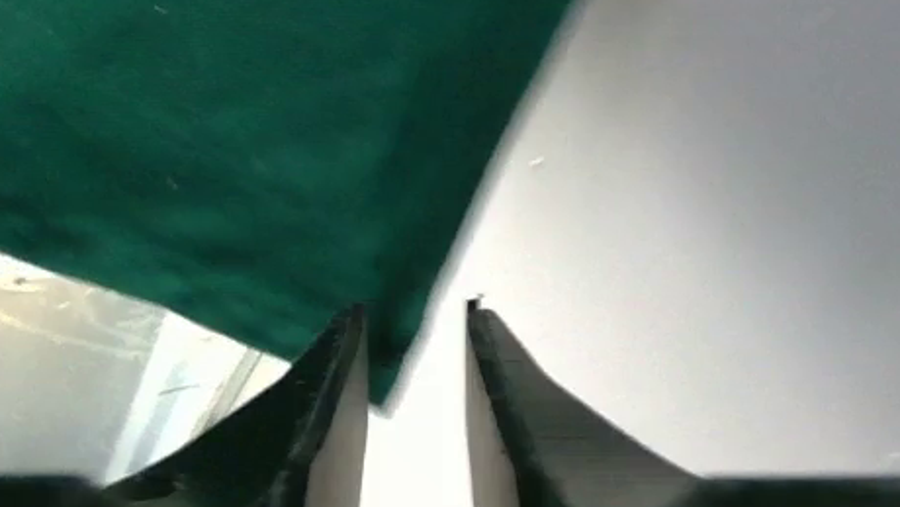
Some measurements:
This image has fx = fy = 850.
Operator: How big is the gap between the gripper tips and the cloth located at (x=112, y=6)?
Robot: about 9.4cm
